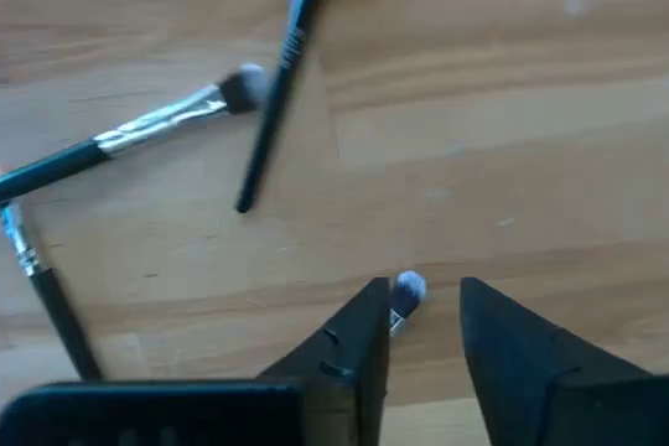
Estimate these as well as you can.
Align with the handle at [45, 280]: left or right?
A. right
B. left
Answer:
B.
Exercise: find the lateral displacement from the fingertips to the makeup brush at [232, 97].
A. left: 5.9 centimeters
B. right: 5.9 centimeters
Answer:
A.
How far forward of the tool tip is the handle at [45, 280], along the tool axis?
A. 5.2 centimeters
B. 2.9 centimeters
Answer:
B.
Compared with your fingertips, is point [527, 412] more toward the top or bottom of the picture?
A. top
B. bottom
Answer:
B.
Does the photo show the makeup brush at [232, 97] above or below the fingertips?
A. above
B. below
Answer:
A.
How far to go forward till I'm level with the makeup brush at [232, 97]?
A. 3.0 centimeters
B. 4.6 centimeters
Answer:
A.
